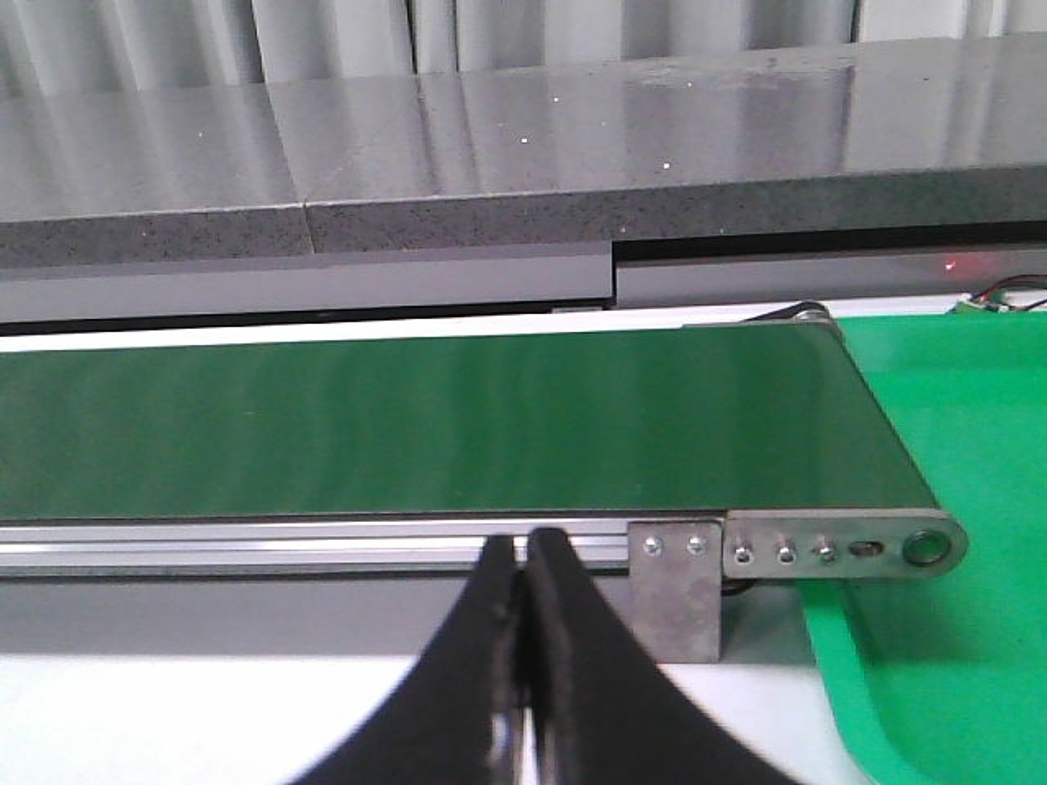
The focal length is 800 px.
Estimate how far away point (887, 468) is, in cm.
30.1
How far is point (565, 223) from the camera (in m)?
0.568
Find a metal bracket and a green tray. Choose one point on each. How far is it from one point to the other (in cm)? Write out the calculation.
Metal bracket: pixel (678, 581), depth ≈ 29.8 cm
Green tray: pixel (933, 654), depth ≈ 30.7 cm
Offset across the image ≈ 10.2 cm
Depth offset = 30.7 − 29.8 = 0.9 cm
Distance = √(offset across the image² + depth offset²) = √(10.2² + 0.9²) = 10.2 cm
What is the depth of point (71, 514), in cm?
31.7
